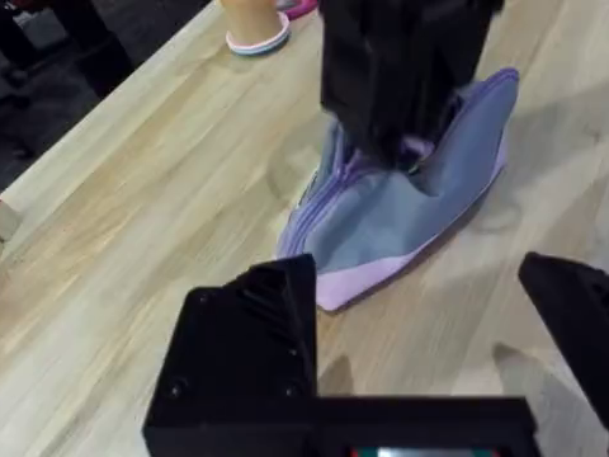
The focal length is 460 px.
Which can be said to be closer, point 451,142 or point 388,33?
point 388,33

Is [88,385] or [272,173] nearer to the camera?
[88,385]

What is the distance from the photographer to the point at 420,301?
1.066 feet

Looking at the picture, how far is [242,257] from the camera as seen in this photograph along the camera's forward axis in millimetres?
384

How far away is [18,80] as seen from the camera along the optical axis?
2.417 m

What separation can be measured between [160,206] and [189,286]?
103mm

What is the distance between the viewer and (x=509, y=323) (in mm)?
301

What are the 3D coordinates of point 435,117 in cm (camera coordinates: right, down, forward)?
(7.8, -6.6, 27.2)

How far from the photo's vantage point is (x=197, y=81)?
1.822 feet

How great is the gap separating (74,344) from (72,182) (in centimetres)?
19.8

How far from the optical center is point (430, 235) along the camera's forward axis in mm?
319

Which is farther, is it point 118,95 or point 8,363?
point 118,95

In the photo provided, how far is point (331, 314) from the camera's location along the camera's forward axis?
0.334 meters

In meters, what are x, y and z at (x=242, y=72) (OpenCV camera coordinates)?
(-0.072, -0.182, 0.545)

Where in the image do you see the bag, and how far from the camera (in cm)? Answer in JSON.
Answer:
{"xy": [419, 217], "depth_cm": 30.5}

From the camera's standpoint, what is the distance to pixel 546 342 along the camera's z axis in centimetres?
28.9

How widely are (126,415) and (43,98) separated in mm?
2441

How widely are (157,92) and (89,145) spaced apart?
0.337 feet
